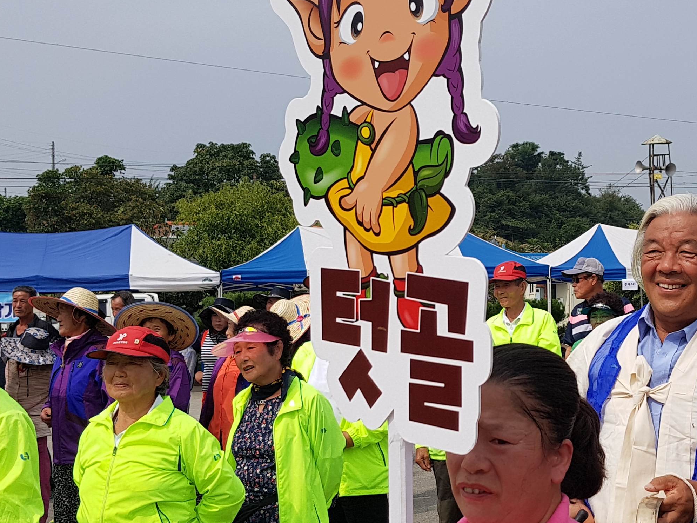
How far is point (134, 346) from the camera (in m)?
3.205
